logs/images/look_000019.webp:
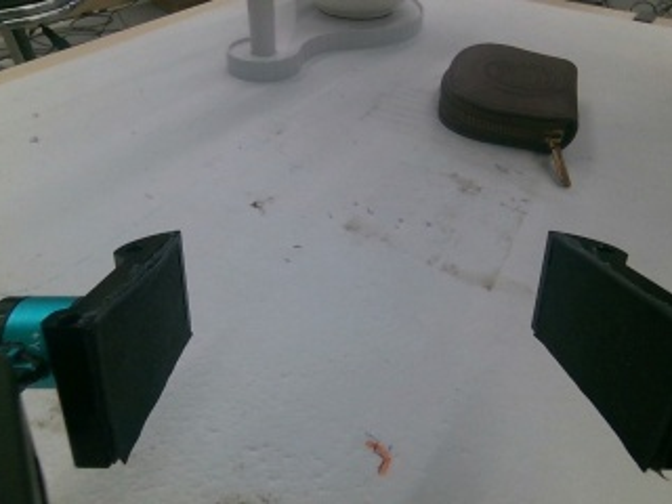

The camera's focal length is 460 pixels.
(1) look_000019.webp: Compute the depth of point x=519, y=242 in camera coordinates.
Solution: 22.5 centimetres
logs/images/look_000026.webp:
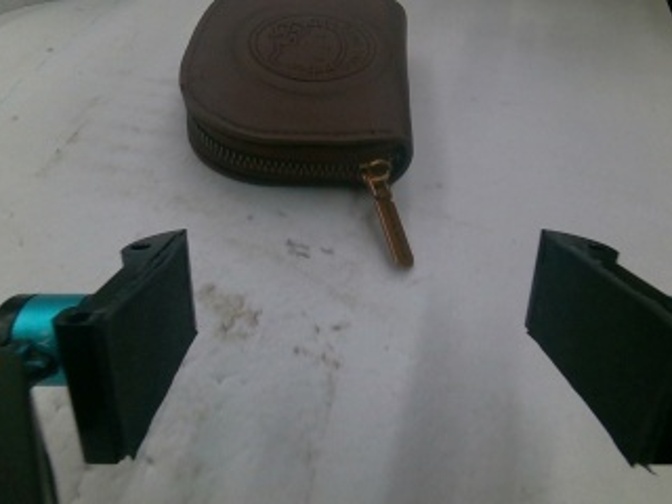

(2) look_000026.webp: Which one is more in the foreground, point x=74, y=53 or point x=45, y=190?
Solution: Point x=45, y=190
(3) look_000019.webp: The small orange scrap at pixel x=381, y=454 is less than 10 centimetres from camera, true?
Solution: No
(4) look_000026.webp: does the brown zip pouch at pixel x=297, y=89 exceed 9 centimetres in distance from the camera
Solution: Yes
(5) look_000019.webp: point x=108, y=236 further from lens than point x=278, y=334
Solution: Yes
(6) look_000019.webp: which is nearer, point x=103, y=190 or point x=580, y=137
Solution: Point x=103, y=190
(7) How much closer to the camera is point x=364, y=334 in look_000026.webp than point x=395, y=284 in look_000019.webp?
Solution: 6.5 centimetres
